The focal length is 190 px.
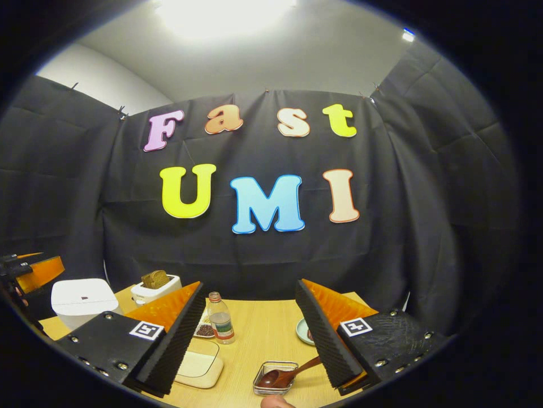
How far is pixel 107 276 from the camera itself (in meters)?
0.777

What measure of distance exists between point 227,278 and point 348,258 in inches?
24.47

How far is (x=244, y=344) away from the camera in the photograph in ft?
1.283

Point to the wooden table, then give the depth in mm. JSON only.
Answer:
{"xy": [255, 339], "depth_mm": 422}

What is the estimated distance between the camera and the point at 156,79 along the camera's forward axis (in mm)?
1685

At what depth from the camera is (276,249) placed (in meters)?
0.867

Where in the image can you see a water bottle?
(222,319)

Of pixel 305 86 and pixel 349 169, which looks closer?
pixel 349 169

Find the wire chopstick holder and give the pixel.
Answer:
(268, 391)

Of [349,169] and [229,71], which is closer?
[349,169]

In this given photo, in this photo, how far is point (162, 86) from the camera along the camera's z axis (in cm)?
188.5

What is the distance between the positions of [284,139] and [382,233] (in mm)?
768

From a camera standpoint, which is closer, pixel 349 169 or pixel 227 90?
pixel 349 169

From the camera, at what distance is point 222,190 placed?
91.6 cm

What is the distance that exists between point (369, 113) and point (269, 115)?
0.696m

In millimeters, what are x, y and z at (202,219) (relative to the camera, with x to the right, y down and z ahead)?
(-351, 88, 895)

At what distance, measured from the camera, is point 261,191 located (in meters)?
0.913

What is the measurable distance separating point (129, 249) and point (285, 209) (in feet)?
3.148

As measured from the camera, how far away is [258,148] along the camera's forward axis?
952 mm

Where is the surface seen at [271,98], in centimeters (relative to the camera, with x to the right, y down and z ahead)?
(2.6, -78.0, 102.5)
